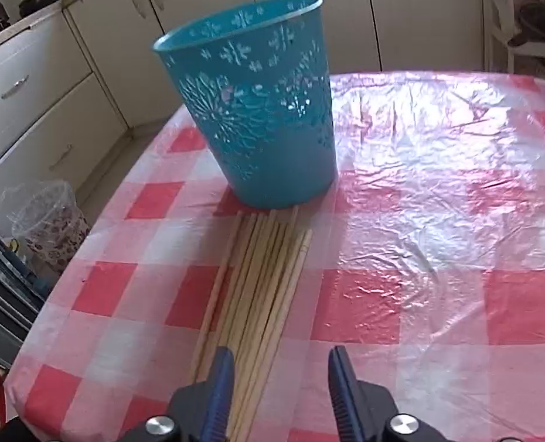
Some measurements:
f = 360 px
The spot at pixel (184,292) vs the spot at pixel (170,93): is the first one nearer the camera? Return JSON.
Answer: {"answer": true}
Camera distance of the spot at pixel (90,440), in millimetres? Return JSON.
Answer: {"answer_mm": 176}
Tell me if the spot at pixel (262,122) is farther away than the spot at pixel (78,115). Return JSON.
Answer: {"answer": false}
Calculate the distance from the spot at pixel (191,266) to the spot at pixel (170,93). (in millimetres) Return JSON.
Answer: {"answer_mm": 1324}
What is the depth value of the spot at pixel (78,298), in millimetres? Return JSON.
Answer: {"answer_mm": 269}
